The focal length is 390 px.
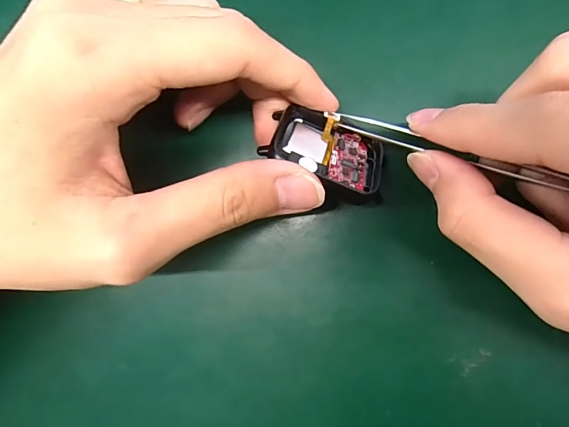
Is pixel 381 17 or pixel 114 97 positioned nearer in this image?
pixel 114 97

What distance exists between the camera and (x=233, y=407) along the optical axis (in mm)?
174

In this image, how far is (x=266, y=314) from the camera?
17.1 centimetres

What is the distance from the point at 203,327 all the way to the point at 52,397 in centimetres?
7.8

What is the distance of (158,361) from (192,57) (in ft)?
0.43

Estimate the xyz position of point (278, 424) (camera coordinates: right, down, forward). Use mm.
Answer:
(-2, 93, 170)

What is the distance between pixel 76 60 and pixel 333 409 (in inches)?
6.20

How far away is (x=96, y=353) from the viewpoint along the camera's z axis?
18.2 cm

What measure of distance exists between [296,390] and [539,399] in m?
0.10

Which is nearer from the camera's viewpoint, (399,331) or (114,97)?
(114,97)

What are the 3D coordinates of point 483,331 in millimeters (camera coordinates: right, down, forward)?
(83, 49, 155)

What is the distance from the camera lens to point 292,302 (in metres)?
0.17

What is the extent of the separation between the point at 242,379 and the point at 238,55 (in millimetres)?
133

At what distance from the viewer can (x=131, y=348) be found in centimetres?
18.1

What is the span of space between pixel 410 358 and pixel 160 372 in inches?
4.38

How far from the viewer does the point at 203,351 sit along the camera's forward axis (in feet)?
0.58

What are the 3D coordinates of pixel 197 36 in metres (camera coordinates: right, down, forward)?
(-0.025, -0.052, 0.115)

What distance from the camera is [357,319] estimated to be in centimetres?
16.3

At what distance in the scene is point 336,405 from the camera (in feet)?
0.55

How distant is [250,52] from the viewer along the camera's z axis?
0.12 metres
